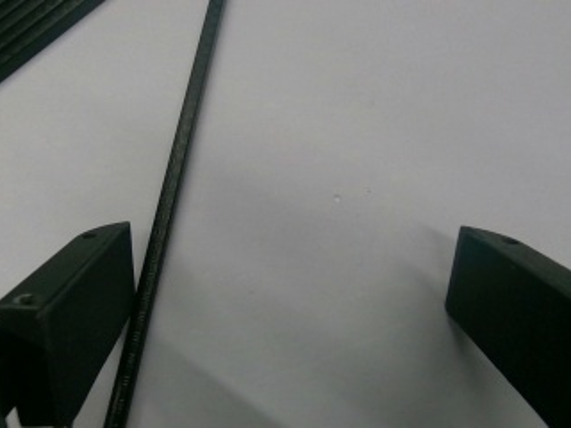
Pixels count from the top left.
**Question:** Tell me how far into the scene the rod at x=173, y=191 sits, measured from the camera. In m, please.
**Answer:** 0.11

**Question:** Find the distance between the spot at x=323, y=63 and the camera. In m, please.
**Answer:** 0.14

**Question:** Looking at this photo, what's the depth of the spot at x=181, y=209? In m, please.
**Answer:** 0.11

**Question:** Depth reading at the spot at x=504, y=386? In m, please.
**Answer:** 0.10

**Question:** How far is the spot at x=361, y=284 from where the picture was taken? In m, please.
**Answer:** 0.11

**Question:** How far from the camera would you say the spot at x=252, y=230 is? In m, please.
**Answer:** 0.11

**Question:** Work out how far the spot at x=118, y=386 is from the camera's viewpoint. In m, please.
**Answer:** 0.09

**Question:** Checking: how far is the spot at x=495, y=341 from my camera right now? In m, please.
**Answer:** 0.08

